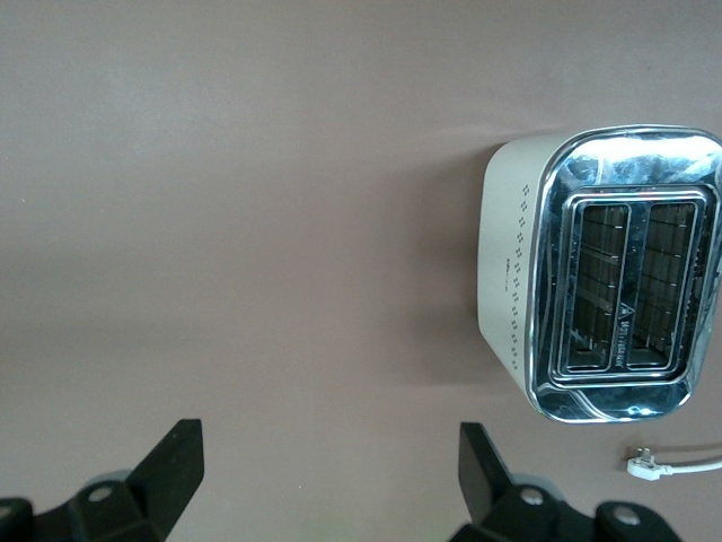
> After a 0.3m push forward along its pointing axis, is the end effector still shy of the toaster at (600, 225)? (Y/N)
N
> hmm, the toaster... left of my hand or right?
right
